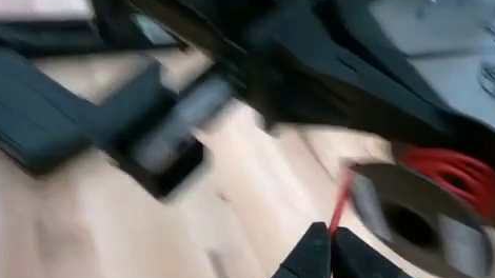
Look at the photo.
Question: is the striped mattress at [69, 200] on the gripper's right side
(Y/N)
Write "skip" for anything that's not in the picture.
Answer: skip

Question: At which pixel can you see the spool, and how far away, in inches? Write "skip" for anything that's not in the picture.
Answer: [447, 198], 4.7 inches

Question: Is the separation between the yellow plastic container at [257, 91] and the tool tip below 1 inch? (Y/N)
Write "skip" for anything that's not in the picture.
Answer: skip

